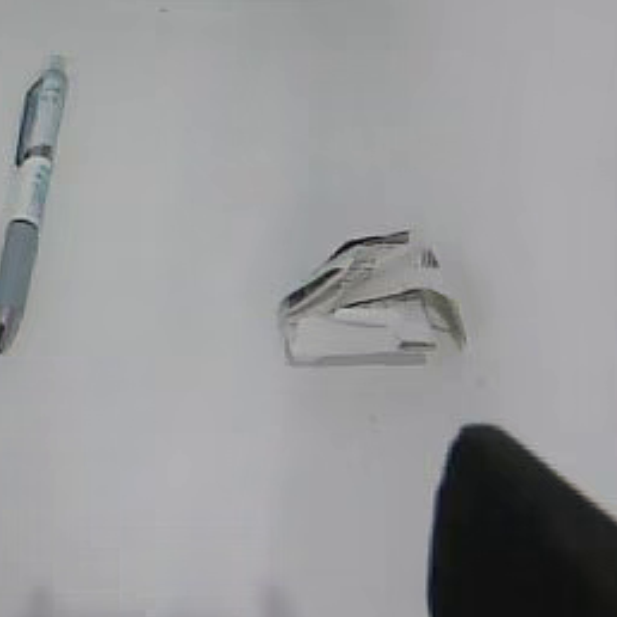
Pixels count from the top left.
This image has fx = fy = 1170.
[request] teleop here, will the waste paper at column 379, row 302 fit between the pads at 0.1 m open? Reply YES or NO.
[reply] YES
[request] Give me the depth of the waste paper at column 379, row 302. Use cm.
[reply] roughly 40.4 cm
